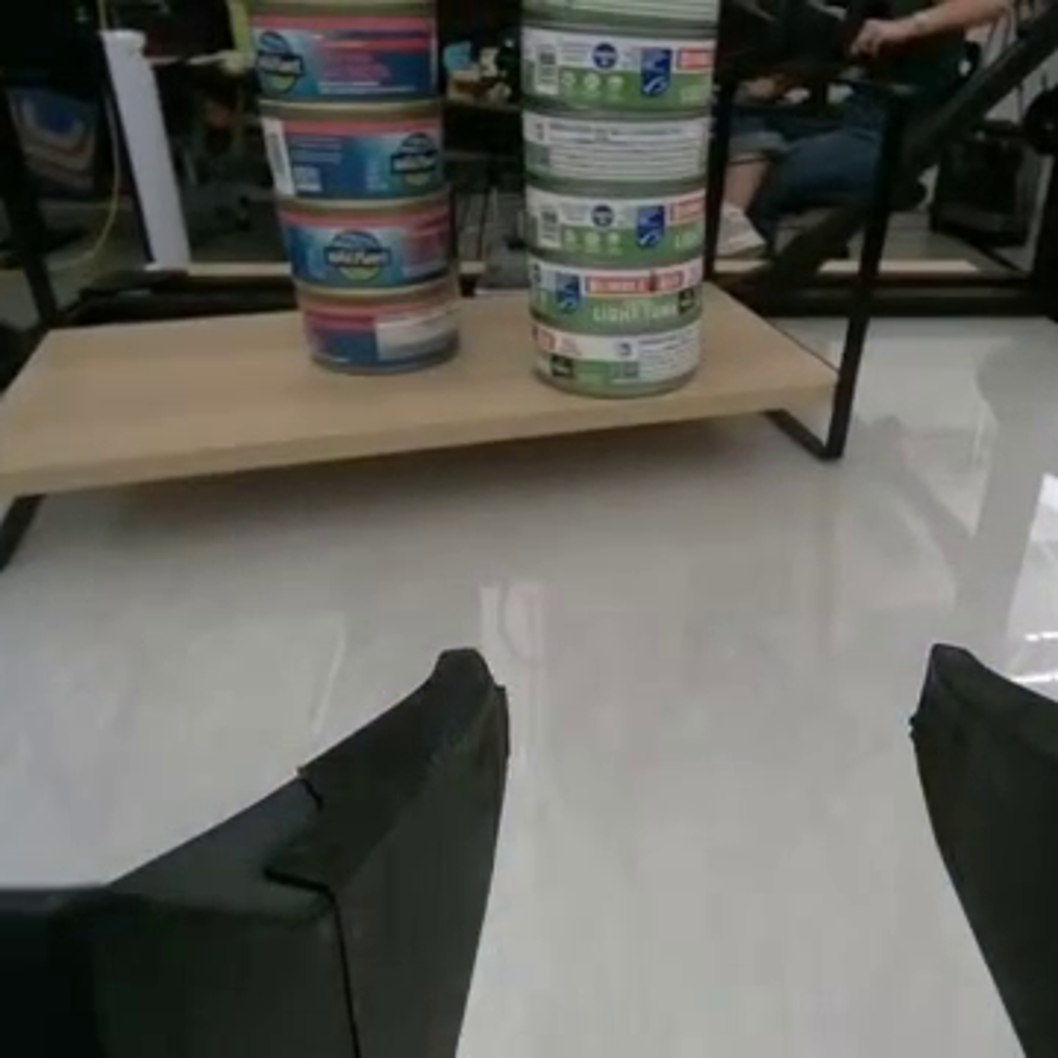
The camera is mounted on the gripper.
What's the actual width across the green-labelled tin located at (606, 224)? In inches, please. 1.3
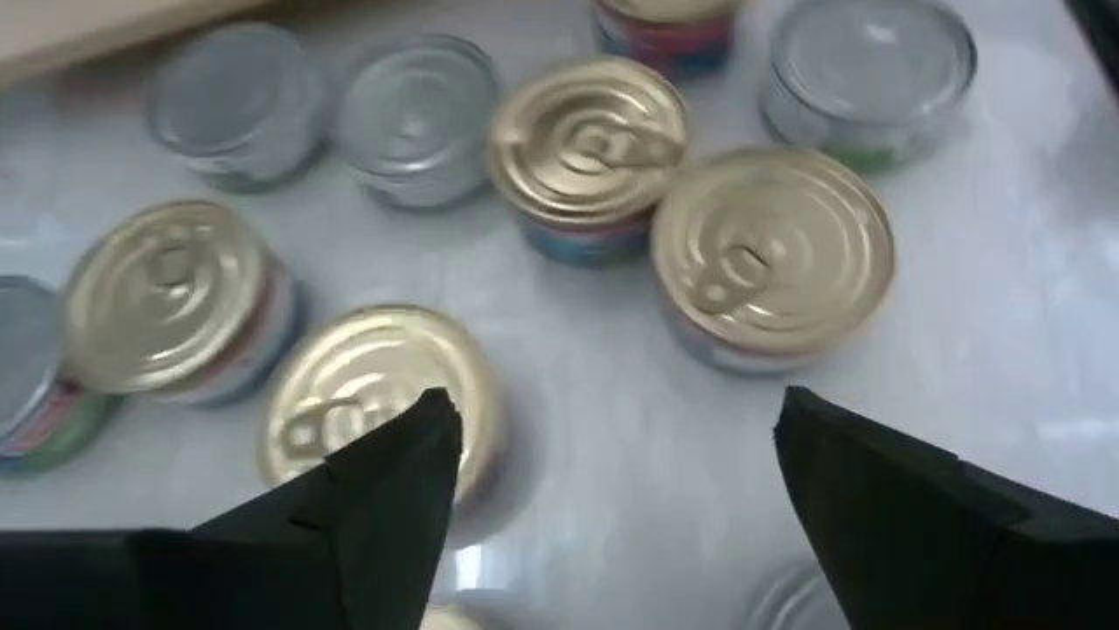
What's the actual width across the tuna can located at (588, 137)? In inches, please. 3.1
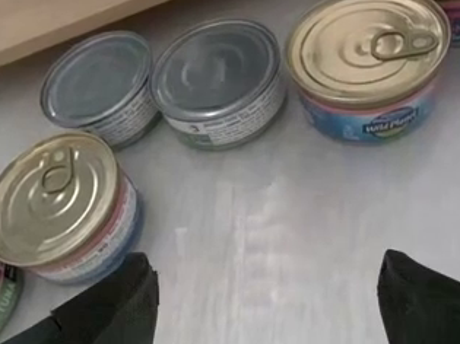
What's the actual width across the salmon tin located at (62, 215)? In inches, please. 3.6
